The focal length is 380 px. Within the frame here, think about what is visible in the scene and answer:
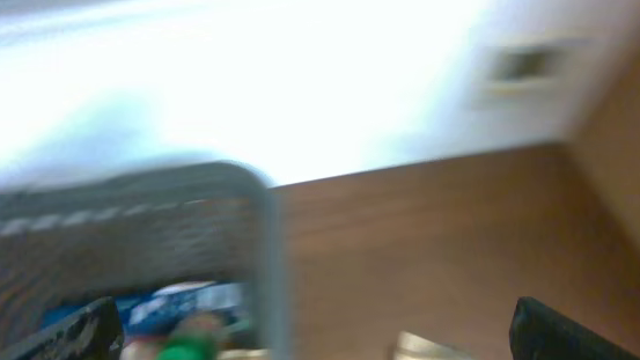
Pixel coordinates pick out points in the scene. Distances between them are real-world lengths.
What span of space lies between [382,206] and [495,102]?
0.260 m

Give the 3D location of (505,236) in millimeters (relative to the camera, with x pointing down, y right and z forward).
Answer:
(96, 314, 634)

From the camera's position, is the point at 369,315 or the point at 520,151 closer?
the point at 369,315

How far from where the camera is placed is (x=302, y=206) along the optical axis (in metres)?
0.694

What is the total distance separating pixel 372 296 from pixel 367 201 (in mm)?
175

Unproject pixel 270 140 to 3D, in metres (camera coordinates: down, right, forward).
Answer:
(-0.064, -0.081, 0.615)

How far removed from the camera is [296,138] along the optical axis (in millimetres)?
621

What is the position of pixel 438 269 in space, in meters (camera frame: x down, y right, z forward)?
(0.145, 0.192, 0.609)

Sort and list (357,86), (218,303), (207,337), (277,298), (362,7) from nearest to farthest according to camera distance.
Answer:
(277,298) < (362,7) < (207,337) < (218,303) < (357,86)

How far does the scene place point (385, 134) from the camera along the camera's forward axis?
0.653m

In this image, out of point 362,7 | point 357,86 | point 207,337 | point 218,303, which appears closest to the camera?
point 362,7

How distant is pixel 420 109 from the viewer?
611 millimetres

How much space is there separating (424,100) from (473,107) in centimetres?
9.9

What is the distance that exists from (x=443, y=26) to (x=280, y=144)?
301mm

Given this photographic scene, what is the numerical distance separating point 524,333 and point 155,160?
1.956 ft

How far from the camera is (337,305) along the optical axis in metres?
0.588

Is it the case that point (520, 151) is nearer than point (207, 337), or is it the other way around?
point (207, 337)

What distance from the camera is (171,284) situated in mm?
534

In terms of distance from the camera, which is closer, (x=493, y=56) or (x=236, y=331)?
(x=236, y=331)

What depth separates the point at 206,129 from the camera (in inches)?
22.02

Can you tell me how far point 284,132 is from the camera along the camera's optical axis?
604 millimetres

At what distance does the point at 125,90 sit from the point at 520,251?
64.0 cm

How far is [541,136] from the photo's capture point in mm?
727
